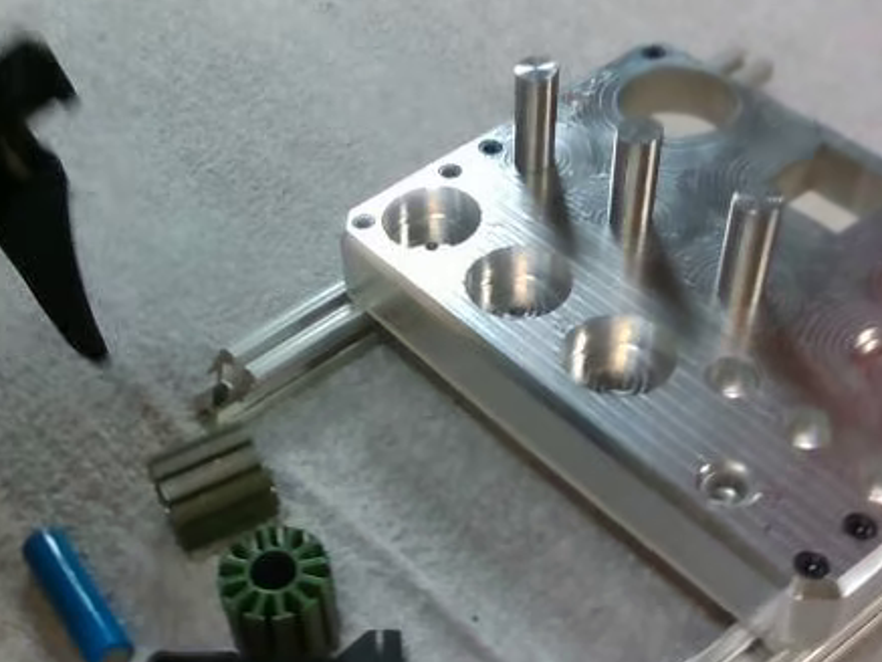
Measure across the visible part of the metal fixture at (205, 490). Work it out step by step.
Actual size ≈ 4.1 cm
Opposite edges: (163, 508), (262, 466)
Size in pixels = √((262 − 163)² + (508 − 466)²) = 108 px
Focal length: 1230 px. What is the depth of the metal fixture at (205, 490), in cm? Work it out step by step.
Depth = focal length × actual size ÷ size in pixels = 1230 × 4.1 ÷ 108 = 46.7 cm
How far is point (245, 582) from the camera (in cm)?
42.2
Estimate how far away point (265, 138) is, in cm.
65.3
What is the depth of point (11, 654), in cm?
46.3
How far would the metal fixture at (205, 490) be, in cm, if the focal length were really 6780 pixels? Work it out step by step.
Depth = focal length × actual size ÷ size in pixels = 6780 × 4.1 ÷ 108 = 257.4 cm
